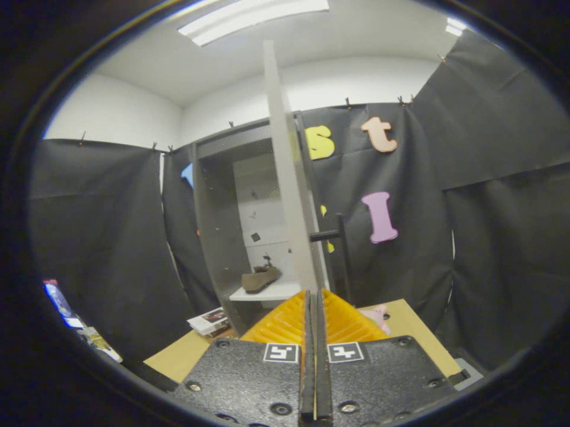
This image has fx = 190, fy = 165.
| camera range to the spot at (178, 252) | 777 mm |
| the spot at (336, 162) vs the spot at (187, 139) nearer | the spot at (336, 162) |
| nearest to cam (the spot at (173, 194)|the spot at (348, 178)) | the spot at (348, 178) |
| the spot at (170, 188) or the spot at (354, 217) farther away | the spot at (170, 188) |
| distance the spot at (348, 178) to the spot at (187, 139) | 871 mm |
